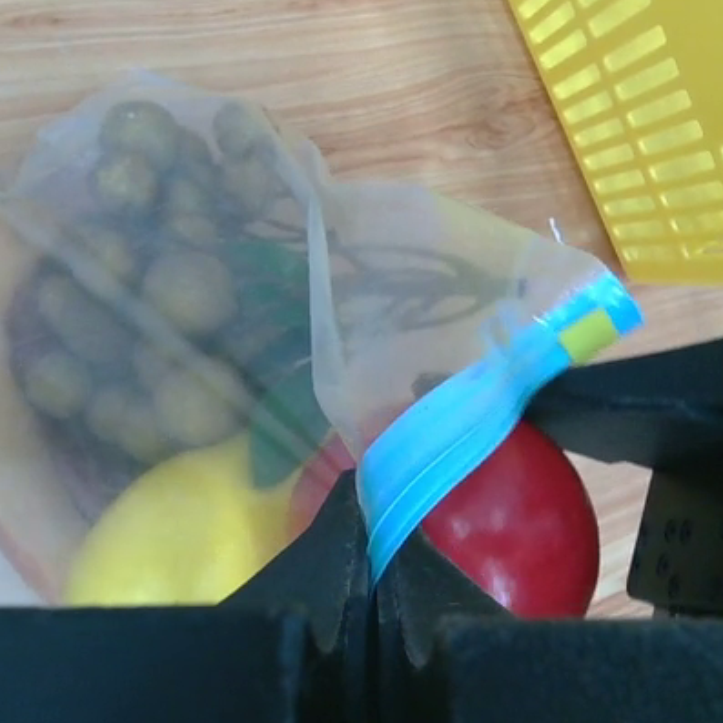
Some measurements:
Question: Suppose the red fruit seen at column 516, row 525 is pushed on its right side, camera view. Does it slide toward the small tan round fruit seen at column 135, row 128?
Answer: yes

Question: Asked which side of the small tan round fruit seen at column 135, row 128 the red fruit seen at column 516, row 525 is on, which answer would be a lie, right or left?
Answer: left

